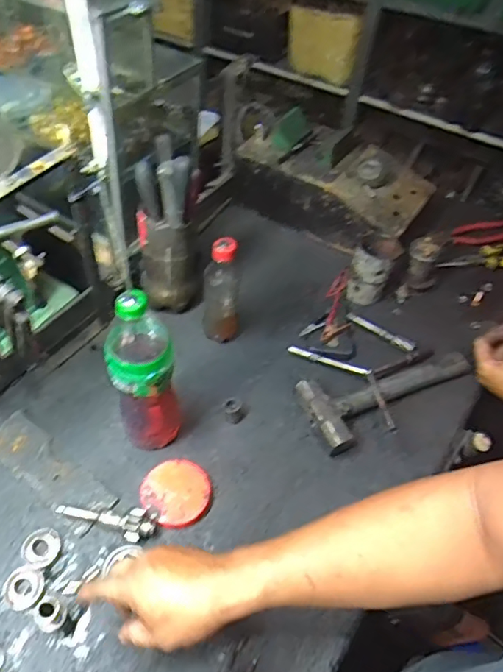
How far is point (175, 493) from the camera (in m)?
0.697
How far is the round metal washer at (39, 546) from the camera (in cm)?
66.7
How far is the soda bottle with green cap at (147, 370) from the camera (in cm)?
66.4
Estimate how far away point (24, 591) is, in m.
0.634
